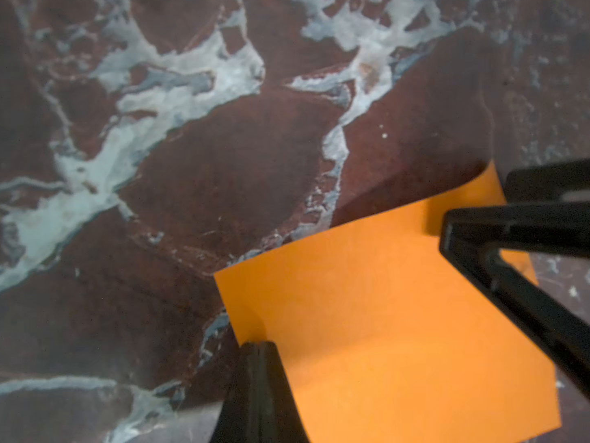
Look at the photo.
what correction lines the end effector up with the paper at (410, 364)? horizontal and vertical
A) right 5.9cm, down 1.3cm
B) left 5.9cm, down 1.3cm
A) right 5.9cm, down 1.3cm
